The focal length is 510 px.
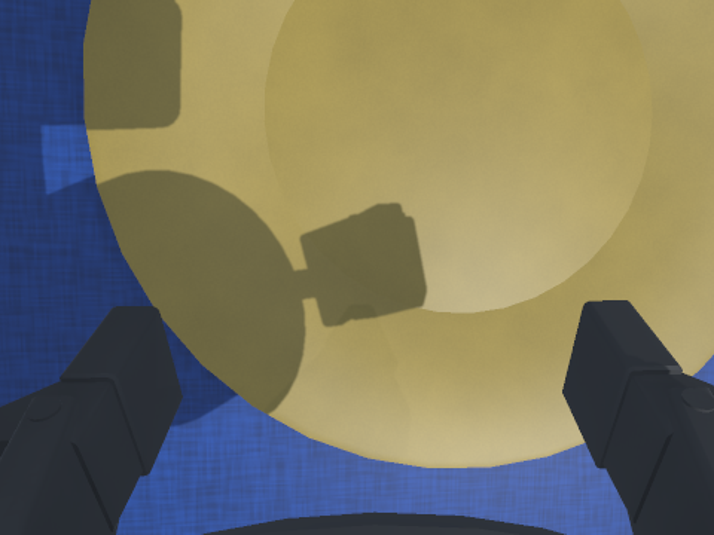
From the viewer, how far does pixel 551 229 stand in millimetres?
194

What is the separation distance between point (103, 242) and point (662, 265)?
210mm

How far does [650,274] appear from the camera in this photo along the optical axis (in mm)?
193

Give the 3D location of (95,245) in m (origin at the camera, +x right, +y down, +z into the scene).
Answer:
(-0.094, -0.008, 0.187)

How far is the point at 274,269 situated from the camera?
0.183 meters

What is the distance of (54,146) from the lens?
0.602 feet

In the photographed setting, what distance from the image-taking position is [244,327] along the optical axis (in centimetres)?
17.8

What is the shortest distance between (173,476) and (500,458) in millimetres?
123

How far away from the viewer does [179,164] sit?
6.85 inches

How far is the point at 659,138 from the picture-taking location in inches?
7.62

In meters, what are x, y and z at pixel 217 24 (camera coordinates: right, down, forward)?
(-0.047, -0.083, 0.174)

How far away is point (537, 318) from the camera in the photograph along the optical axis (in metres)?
0.195

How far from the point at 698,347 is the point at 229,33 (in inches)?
8.08

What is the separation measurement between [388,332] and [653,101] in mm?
136

